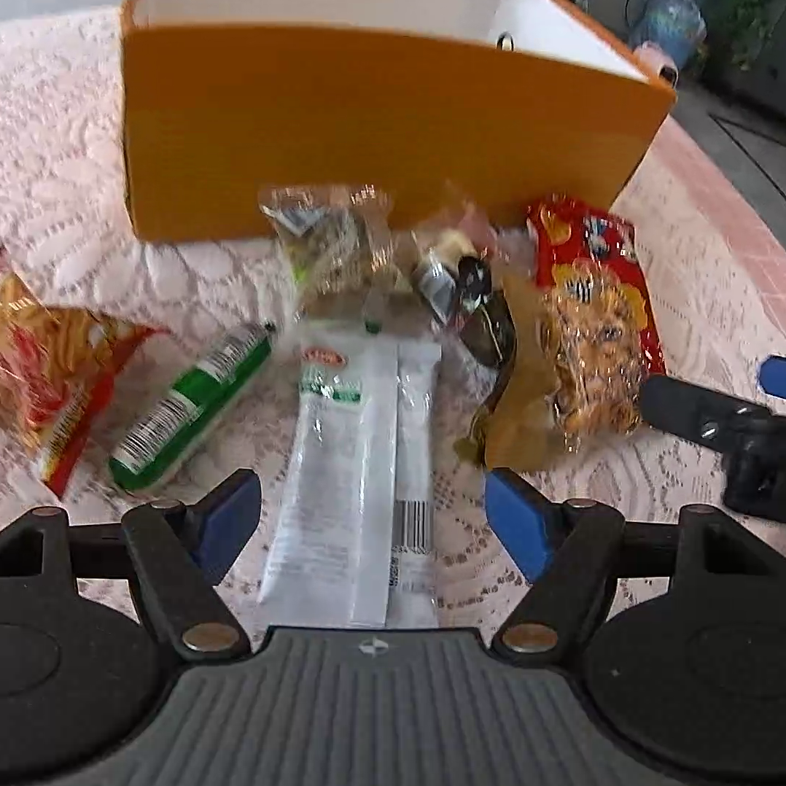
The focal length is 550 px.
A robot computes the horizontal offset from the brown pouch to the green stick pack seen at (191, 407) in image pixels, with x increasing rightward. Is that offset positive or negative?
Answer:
Negative
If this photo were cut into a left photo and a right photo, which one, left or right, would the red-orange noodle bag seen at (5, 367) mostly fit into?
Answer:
Left
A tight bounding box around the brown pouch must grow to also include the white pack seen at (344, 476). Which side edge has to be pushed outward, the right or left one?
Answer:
Left
